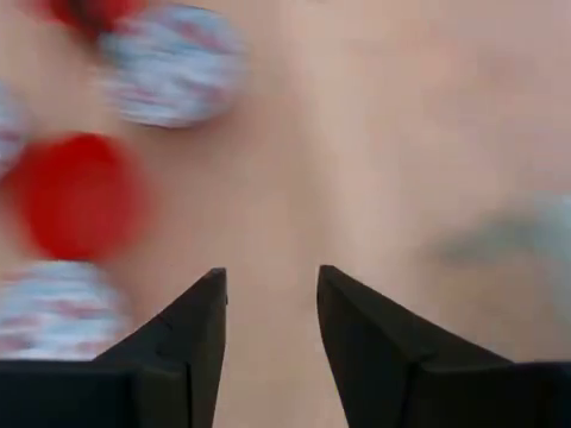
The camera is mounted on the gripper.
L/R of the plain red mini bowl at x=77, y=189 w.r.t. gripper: Left.
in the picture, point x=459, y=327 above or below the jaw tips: Below.
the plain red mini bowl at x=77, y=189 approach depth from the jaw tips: 27 cm.
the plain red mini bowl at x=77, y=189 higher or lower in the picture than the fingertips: Higher.
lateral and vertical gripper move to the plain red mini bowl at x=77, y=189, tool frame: 16 cm to the left / 5 cm down.
